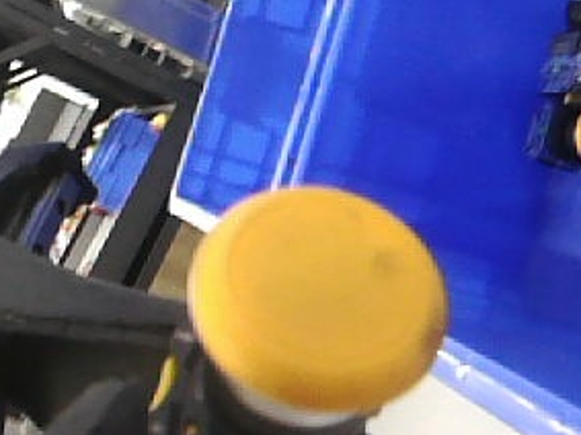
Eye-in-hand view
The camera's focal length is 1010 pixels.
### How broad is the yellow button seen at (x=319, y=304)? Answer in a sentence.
For the yellow button seen at (x=319, y=304), the width is 39 millimetres.

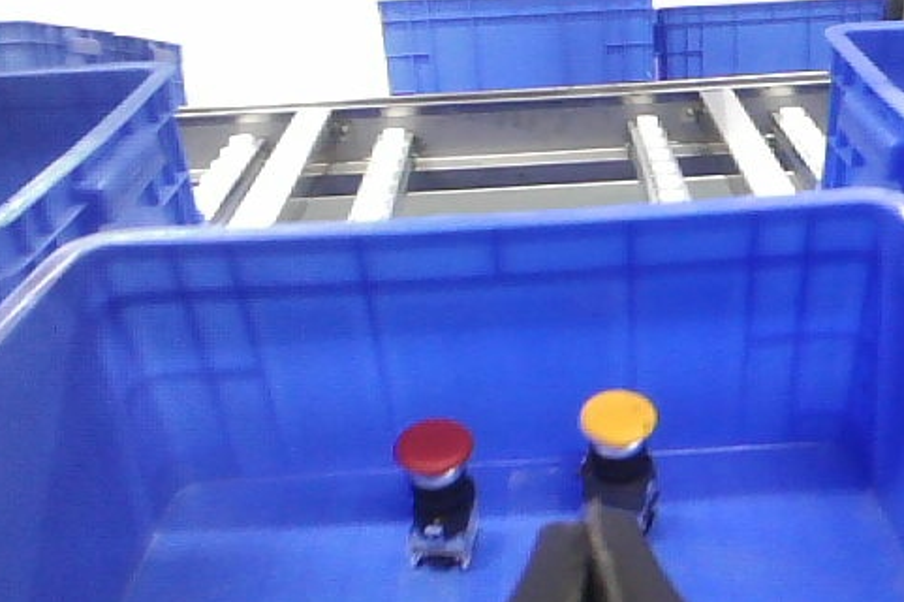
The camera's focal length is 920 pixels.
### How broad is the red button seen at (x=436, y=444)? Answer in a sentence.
For the red button seen at (x=436, y=444), the width is 38 millimetres.

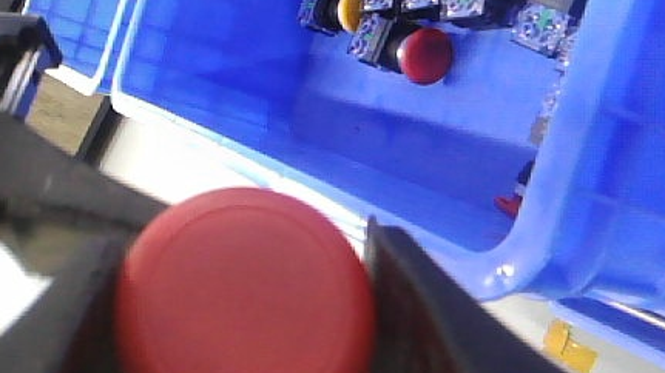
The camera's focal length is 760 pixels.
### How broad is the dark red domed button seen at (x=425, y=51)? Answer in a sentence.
For the dark red domed button seen at (x=425, y=51), the width is 36 millimetres.

